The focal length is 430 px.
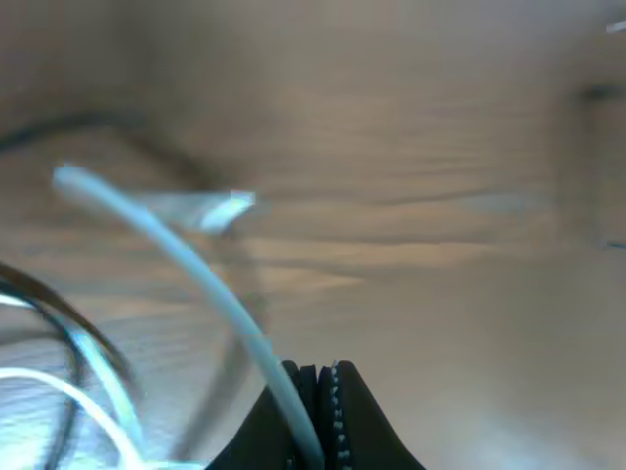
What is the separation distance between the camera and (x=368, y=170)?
28.2 cm

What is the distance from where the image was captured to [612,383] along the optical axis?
42.4 centimetres

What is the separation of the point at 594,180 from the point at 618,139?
0.252ft

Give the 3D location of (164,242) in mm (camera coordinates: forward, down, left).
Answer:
(215, 4, 75)

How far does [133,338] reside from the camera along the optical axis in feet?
0.674

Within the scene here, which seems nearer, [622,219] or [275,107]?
[275,107]

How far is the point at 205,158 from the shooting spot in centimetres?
22.8

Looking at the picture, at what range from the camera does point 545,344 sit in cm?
37.0

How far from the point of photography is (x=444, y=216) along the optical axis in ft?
1.034

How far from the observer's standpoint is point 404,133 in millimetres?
300

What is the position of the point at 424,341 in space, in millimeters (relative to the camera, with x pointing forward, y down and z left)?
(299, 75, -79)

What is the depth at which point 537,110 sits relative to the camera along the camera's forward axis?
1.257 ft

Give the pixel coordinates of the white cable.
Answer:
(176,255)

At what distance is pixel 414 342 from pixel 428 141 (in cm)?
14.5

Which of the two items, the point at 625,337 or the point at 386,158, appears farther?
the point at 625,337

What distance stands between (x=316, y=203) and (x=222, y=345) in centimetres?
9.9

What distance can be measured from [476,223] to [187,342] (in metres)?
0.234

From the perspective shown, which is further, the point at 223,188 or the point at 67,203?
the point at 223,188
